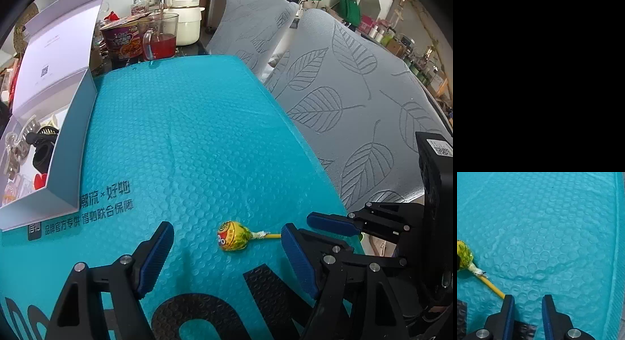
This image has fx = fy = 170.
**Question:** At what distance from the camera does the stick at [489, 283] appear? (Unit: cm)
**Answer:** The distance from the camera to the stick at [489, 283] is 14.0 cm.

**Question:** Please tell me the depth of pixel [589, 189] as seen from the camera. (Unit: cm)
**Answer:** Pixel [589, 189] has a depth from the camera of 17.6 cm.

**Question:** Distance of pixel [476, 314] from the lens? (Unit: cm)
**Answer:** The camera is separated from pixel [476, 314] by 13.0 cm.

**Question:** Tell which is farther away: pixel [616, 311] or pixel [510, 211].
**Answer:** Of the pair pixel [616, 311] and pixel [510, 211], the one farther out is pixel [510, 211].

**Question:** Pixel [529, 176] — depth? (Unit: cm)
**Answer:** Pixel [529, 176] appears at a camera distance of 19.7 cm.

**Question:** Of pixel [492, 187] and pixel [474, 297], which is a longer way from the camera?
**Answer:** In terms of distance to the camera, between pixel [492, 187] and pixel [474, 297] the larger belongs to pixel [492, 187].

